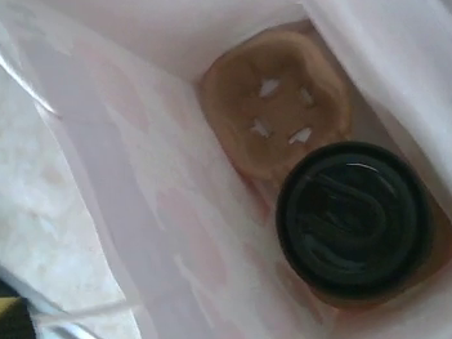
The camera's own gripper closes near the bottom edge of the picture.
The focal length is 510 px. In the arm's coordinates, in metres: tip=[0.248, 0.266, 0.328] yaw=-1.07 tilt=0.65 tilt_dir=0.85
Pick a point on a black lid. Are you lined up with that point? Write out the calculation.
Black lid: pixel (354, 210)
Where the gripper would land if lowered vertically: (355, 248)
Error right in the image ≈ 0.000 m
Error up in the image ≈ 0.021 m
Image right, in the arm's axes = (cos(yaw), sin(yaw)) = (cos(-1.07), sin(-1.07)) = (0.480, -0.877)
Image up, in the arm's axes = (-sin(yaw), cos(yaw)) = (0.877, 0.480)
Move = error right × image right + error up × image up = 0.000 × (0.480, -0.877) + 0.021 × (0.877, 0.480) = (0.018, 0.010) m
Target = tip + move = (0.248, 0.266) + (0.018, 0.010) = (0.266, 0.276) m
Length of the move = √(0.018² + 0.010²) = 0.021 m
Lined up (within 0.02 m)? 0.021 ≥ 0.02, so no
